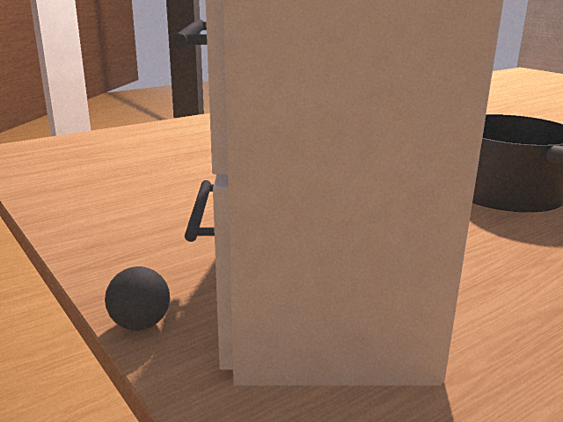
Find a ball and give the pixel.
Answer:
(137, 298)

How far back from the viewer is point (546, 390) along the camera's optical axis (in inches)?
17.64

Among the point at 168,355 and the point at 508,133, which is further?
the point at 508,133

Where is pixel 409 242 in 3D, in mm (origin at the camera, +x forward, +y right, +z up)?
(402, 90, -22)

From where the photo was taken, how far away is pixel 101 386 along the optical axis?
148.3 centimetres

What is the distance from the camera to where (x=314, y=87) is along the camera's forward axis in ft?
1.18

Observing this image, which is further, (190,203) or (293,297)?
(190,203)

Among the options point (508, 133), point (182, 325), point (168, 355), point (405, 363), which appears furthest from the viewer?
point (508, 133)

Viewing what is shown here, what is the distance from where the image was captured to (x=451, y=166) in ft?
1.25

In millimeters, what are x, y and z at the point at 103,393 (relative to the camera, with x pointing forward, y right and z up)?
(1459, -455, -466)

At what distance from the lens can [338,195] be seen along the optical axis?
0.39 metres

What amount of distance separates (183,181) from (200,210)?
13.46 inches

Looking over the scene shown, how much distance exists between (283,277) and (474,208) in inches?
18.15

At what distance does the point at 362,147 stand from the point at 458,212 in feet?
0.27

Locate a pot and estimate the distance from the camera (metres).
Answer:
[520,165], 0.751 metres

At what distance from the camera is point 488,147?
2.501ft

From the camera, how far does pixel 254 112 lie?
0.36 metres

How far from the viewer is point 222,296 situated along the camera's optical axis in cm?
42.8

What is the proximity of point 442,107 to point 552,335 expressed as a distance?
0.899ft
